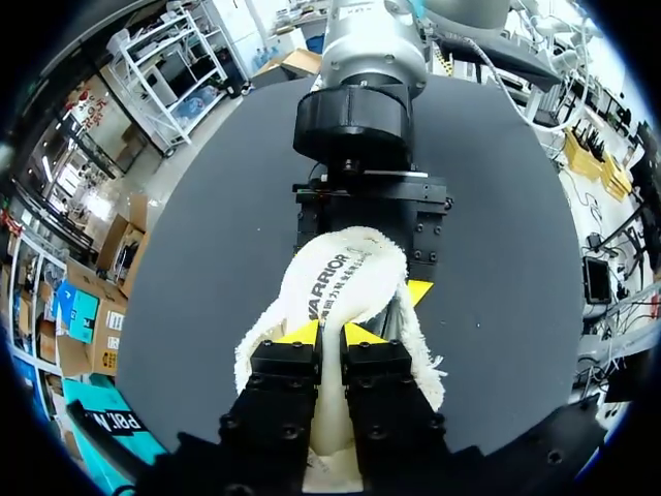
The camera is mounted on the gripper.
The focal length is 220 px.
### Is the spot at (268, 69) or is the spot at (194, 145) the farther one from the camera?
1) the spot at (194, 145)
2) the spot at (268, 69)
1

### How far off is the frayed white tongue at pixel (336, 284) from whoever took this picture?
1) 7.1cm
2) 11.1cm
2

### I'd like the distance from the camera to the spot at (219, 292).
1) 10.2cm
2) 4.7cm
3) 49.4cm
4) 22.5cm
4

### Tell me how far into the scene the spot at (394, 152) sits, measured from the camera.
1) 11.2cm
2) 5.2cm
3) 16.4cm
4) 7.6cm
1

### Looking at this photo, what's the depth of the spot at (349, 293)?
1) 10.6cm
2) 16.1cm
1

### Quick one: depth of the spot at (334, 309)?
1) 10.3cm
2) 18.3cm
1

